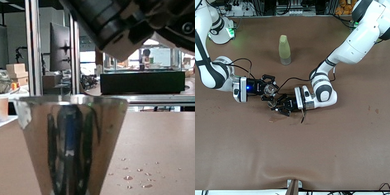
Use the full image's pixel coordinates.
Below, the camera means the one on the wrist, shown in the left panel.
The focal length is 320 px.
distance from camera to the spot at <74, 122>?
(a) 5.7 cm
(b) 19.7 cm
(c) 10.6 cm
(c) 10.6 cm
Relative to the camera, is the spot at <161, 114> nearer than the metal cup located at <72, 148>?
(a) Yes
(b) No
(b) No
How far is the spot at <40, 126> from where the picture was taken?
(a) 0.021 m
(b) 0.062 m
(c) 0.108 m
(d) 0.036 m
(c) 0.108 m
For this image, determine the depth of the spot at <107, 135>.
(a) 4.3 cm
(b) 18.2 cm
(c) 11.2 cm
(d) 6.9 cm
(c) 11.2 cm
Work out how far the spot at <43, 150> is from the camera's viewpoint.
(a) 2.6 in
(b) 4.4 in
(b) 4.4 in
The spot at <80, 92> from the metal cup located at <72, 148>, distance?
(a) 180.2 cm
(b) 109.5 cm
(a) 180.2 cm
